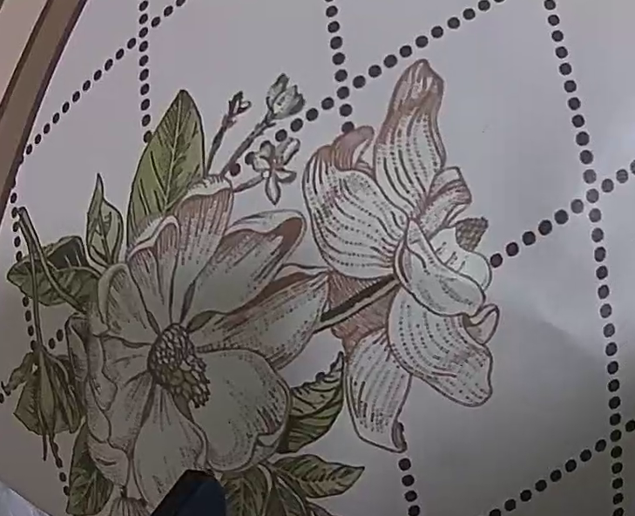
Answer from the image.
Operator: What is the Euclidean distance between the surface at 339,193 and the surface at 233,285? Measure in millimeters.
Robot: ~37 mm
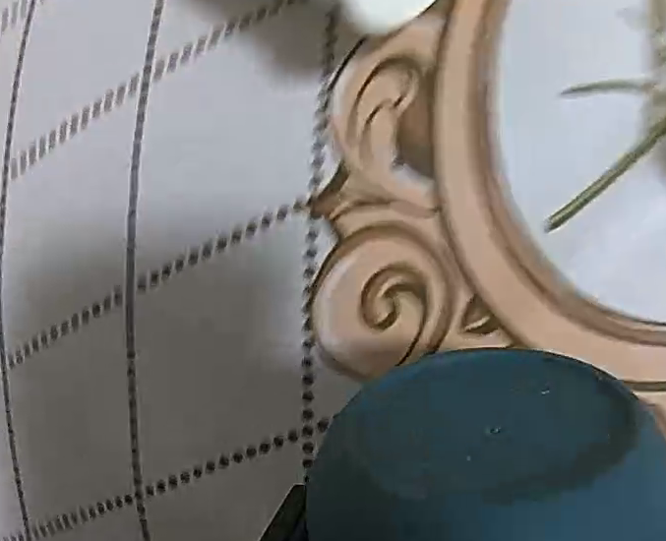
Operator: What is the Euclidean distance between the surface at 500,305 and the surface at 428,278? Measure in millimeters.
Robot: ~20 mm
